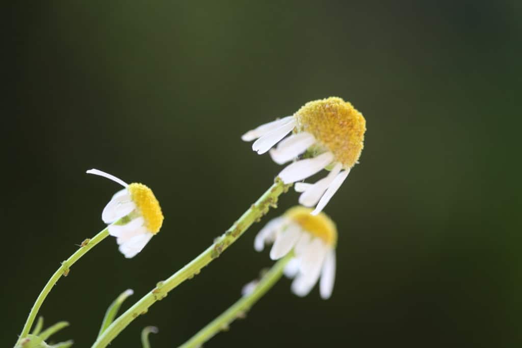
The camera depth at the flower stalk at x=197, y=262 is 8.8 cm.
